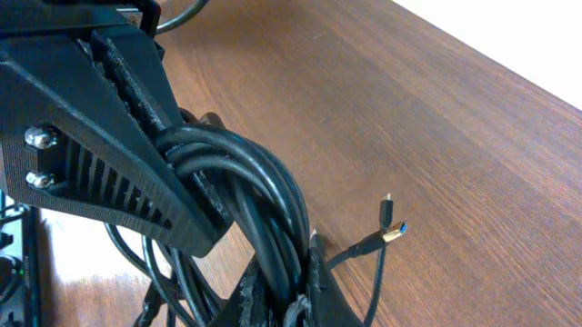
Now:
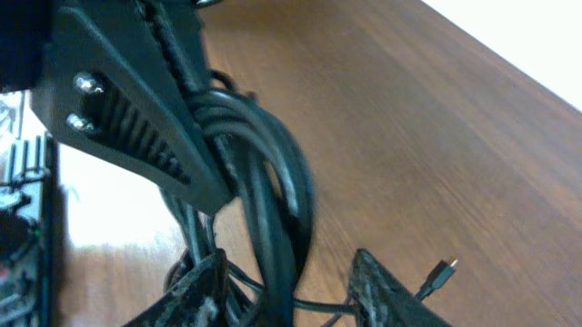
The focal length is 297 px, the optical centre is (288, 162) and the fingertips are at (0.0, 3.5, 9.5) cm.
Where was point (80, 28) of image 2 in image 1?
[19, 83]
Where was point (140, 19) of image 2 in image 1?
[87, 61]
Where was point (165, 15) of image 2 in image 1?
[116, 52]
